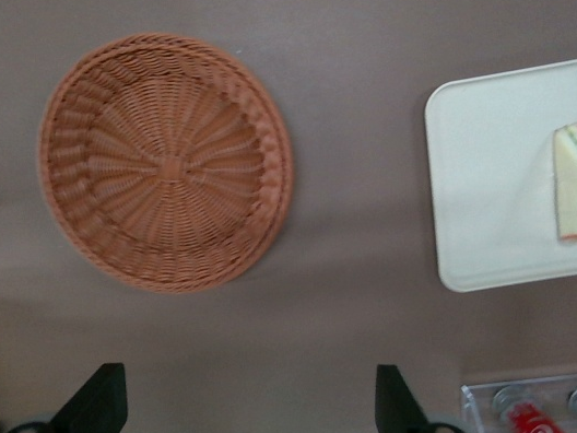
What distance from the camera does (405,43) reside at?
50.6 cm

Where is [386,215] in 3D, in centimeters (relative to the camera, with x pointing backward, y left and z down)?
(-54.8, -12.6, 0.0)

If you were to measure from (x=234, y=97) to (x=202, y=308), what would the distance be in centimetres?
28.2

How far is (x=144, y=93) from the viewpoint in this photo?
1.664 ft

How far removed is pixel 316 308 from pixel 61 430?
48.2 centimetres

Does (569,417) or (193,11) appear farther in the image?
(569,417)

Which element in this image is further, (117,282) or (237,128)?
(117,282)

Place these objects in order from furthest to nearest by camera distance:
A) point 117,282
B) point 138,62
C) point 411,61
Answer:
point 117,282 > point 411,61 > point 138,62

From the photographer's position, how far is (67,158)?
505 mm

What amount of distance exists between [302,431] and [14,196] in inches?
20.36

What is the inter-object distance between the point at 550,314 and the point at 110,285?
602 mm

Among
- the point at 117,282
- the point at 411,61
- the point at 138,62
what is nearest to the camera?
the point at 138,62

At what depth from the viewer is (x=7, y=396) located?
61.2 cm

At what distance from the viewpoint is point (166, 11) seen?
50.2cm

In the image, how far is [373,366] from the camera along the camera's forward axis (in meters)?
0.593

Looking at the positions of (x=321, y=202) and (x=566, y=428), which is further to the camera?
(x=566, y=428)

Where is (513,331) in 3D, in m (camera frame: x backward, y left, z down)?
(-0.578, -0.310, 0.160)

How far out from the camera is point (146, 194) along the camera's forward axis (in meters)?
0.534

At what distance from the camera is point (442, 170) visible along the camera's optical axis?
1.749 feet

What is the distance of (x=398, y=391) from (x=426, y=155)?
45.1cm

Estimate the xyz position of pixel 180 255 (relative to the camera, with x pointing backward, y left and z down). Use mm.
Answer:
(-543, 139, 50)

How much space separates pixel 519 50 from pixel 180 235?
0.466 m

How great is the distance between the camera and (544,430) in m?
0.504
